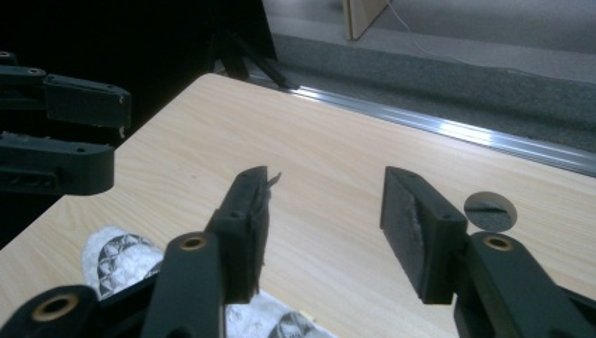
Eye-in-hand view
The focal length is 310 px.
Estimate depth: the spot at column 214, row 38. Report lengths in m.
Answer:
1.45 metres
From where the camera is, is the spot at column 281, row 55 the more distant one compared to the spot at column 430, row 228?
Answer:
yes
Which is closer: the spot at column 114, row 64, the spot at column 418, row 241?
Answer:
the spot at column 418, row 241
